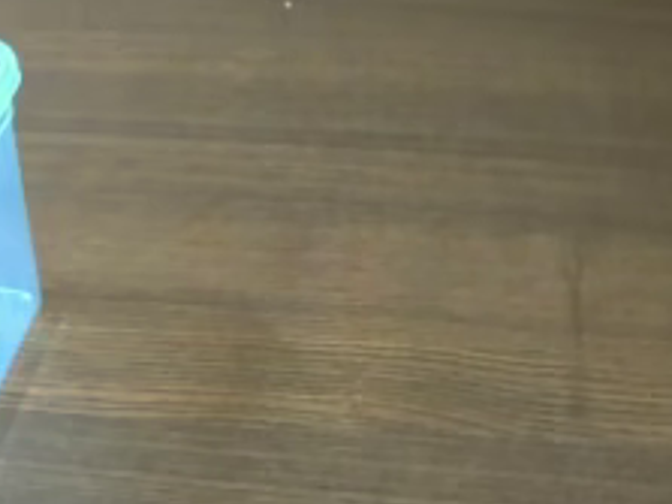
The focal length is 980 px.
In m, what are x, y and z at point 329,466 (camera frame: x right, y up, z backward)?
(-0.002, -0.064, -0.296)

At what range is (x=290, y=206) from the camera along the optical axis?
1.274ft

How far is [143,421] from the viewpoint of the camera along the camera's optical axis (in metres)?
0.309

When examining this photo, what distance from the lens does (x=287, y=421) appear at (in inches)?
12.14

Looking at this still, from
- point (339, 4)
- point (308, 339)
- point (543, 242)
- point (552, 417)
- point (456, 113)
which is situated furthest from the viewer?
point (339, 4)

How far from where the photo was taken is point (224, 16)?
1.662 ft

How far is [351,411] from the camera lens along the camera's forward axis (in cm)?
31.1

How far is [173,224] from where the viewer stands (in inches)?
14.96

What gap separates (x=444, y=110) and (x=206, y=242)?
0.438ft

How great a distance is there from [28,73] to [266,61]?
113 mm

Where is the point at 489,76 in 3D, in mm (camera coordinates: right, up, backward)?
(73, 84, -463)

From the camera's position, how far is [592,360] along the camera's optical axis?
1.073 feet

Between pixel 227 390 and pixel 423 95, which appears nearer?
pixel 227 390

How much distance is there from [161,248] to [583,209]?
16.5 cm

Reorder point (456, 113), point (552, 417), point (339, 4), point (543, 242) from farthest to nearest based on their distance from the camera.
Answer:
point (339, 4) > point (456, 113) > point (543, 242) > point (552, 417)

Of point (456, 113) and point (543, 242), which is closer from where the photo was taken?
point (543, 242)

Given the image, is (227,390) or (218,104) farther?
(218,104)

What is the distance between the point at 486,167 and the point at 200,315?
140 mm

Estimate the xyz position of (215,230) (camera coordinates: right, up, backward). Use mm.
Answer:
(-46, 8, -377)

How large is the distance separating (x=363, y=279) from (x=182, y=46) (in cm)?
18.8

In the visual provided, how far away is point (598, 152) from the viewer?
415 millimetres

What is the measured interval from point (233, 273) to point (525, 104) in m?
0.168

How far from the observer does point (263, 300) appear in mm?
348
